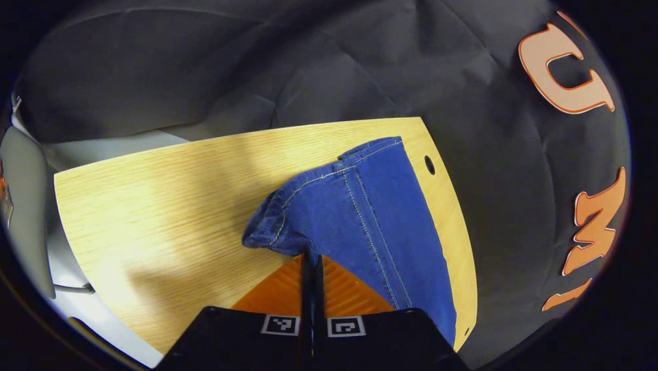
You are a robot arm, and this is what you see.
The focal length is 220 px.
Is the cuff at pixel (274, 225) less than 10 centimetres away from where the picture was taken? no
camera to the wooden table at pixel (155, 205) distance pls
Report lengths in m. approximately 0.130 metres
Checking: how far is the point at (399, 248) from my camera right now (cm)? approximately 33.3 centimetres
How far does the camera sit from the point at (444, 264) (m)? approximately 0.432 metres
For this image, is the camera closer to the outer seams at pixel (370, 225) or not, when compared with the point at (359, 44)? yes
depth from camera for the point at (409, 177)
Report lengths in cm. approximately 42.4 centimetres
